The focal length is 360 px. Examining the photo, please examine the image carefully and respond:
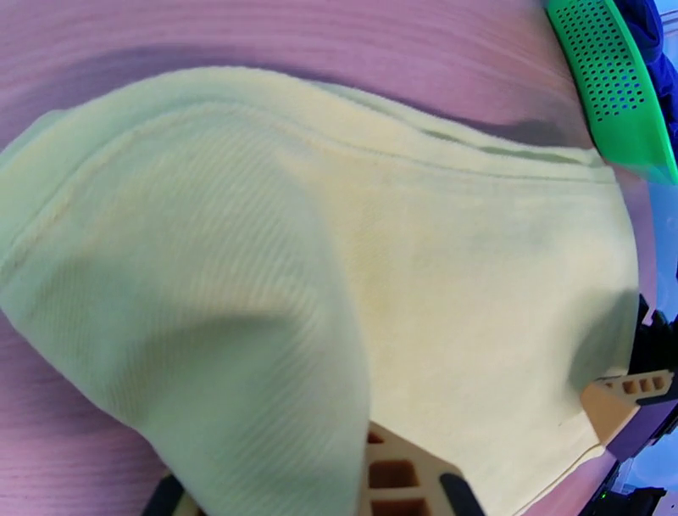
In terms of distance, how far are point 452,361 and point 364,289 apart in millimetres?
52

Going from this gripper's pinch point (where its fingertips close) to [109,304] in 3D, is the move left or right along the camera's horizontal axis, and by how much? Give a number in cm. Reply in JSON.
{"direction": "left", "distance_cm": 5.5}

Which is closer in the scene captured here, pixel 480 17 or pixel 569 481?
pixel 480 17

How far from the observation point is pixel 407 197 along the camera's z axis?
133 millimetres

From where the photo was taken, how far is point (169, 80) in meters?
0.09

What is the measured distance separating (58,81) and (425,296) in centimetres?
17.0

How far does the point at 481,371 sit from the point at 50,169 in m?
0.18

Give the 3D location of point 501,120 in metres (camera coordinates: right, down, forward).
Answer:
(0.108, -0.083, 0.178)

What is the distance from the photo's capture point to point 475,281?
0.14 meters

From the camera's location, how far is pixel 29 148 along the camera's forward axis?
76 millimetres

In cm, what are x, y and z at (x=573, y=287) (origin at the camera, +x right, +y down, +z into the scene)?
(14.6, 1.5, 16.3)

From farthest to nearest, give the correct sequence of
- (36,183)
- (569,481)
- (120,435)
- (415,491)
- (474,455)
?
(569,481) > (474,455) > (120,435) > (36,183) > (415,491)

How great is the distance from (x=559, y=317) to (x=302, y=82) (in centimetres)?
17.3

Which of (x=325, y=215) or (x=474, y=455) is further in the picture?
(x=474, y=455)

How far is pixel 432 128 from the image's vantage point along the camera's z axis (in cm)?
14.1

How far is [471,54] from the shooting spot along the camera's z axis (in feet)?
0.57

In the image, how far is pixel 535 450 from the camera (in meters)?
0.15

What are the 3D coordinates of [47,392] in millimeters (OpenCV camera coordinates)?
(-98, 47, 90)

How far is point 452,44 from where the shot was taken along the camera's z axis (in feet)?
0.55

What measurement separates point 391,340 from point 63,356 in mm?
110

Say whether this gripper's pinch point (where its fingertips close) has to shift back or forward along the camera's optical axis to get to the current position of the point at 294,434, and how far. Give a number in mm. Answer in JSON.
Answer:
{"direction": "back", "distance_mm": 33}

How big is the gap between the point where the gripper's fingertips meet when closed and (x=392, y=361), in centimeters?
4.6

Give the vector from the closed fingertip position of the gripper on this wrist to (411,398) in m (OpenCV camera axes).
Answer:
(0.034, 0.006, 0.039)

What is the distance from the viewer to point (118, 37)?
4.04 inches

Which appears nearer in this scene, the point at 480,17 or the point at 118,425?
the point at 118,425

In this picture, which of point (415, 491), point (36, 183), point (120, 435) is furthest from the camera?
point (120, 435)

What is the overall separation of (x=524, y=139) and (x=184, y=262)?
207 millimetres
